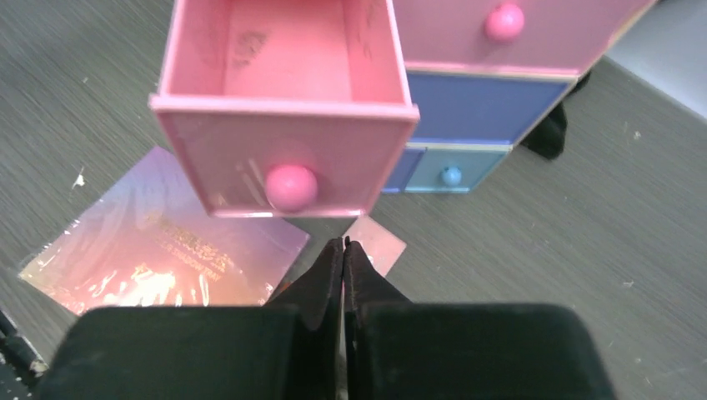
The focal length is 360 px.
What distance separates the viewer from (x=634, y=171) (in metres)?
0.42

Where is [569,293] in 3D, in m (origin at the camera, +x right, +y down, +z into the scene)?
(0.213, 0.086, 0.346)

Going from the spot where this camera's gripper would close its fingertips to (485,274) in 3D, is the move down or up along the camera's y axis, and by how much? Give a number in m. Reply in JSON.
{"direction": "down", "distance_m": 0.049}

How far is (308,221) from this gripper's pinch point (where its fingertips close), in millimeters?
193

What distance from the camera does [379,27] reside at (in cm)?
13.8

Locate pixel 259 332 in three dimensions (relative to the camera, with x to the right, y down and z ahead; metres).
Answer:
(-0.008, 0.012, 0.033)

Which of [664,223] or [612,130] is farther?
[612,130]

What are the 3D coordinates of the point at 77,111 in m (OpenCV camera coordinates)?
(-0.270, -0.093, 0.354)

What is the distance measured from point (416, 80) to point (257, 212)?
0.14m

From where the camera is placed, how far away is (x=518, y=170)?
400 millimetres

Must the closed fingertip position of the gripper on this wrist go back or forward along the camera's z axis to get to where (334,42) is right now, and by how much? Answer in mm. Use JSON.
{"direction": "forward", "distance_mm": 46}

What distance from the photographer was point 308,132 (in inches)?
4.28

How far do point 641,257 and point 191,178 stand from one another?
0.44 meters

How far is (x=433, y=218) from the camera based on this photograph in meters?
0.36

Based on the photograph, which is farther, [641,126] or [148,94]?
[641,126]

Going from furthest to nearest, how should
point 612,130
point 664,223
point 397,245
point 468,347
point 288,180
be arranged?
point 612,130, point 664,223, point 397,245, point 288,180, point 468,347

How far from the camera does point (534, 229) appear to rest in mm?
371

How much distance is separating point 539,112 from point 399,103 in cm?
19.6

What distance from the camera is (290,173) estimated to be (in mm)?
124

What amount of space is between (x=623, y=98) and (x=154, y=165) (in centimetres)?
57.4

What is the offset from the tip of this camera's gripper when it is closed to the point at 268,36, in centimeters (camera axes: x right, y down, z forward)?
(-4.0, -10.8, 4.3)

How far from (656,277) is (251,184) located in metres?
0.43

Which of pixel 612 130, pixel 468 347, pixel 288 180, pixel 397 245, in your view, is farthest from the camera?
pixel 612 130

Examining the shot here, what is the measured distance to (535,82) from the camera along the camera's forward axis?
23.3 centimetres

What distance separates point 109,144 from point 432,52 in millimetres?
311

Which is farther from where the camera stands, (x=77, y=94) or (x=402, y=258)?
(x=77, y=94)

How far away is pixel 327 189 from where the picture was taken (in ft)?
0.46
